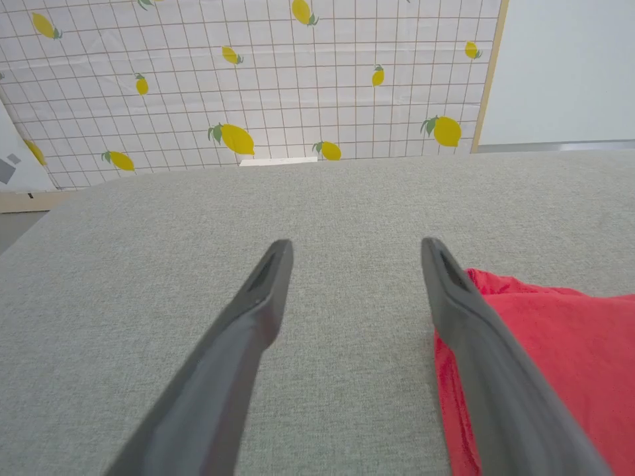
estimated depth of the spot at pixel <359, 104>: 857 millimeters.
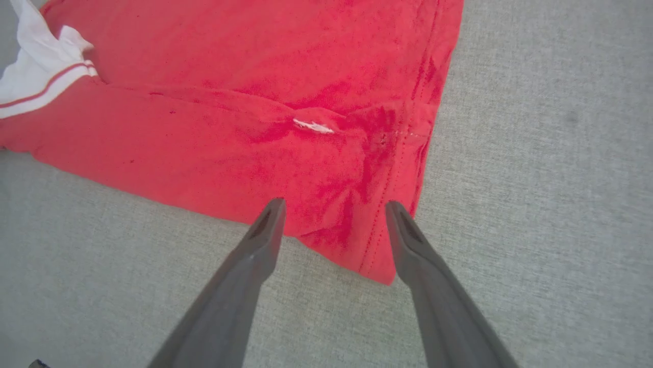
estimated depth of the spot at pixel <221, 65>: 197 millimeters.
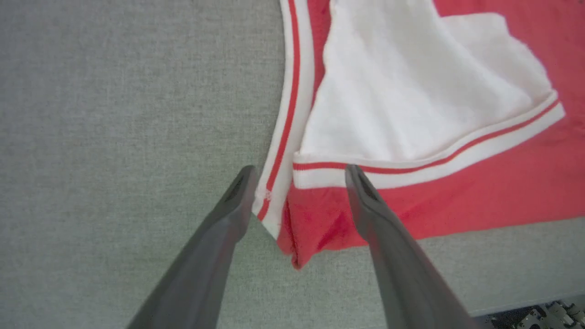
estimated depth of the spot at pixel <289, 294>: 133 millimeters.
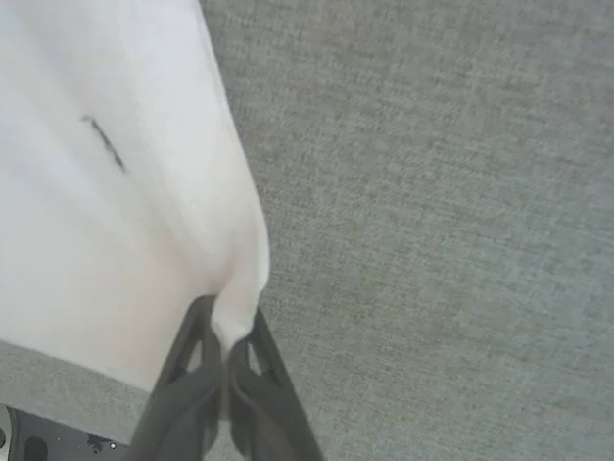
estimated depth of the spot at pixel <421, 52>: 111 millimeters.
